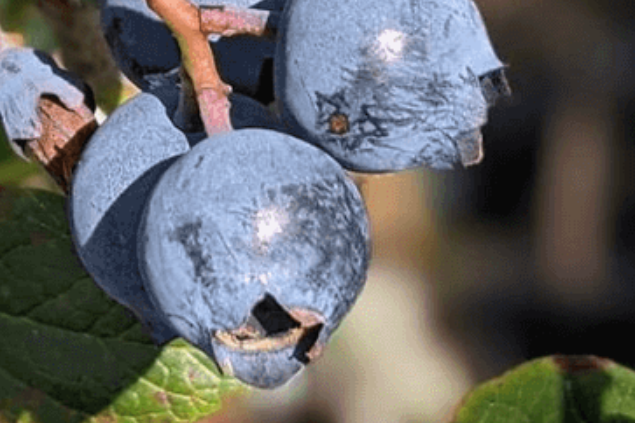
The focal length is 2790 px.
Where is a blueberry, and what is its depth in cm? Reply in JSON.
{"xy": [254, 250], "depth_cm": 16.1}
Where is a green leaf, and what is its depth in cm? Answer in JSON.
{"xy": [39, 329], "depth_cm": 20.1}
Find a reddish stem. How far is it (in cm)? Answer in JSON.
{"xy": [175, 21], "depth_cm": 17.0}
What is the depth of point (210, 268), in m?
0.162
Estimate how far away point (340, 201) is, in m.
0.166
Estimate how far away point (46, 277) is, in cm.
19.9
